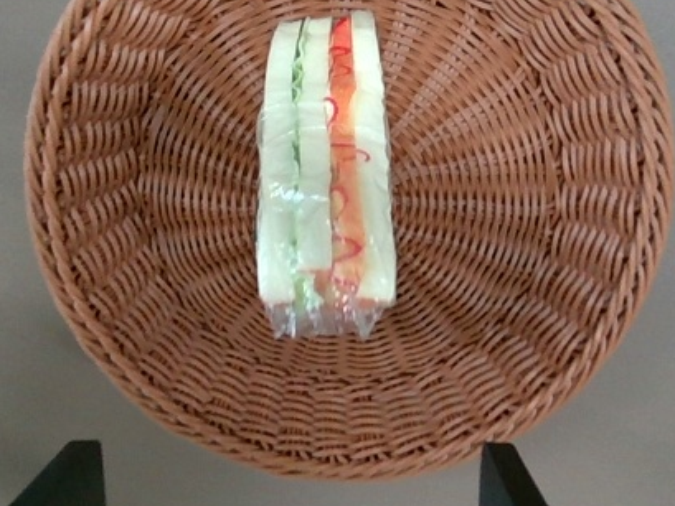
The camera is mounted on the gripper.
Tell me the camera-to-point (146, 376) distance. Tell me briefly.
Its depth is about 32.5 cm.
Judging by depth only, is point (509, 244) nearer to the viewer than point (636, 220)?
No.
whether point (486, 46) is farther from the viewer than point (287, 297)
Yes.
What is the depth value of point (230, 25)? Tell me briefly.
Close to 31.1 cm.
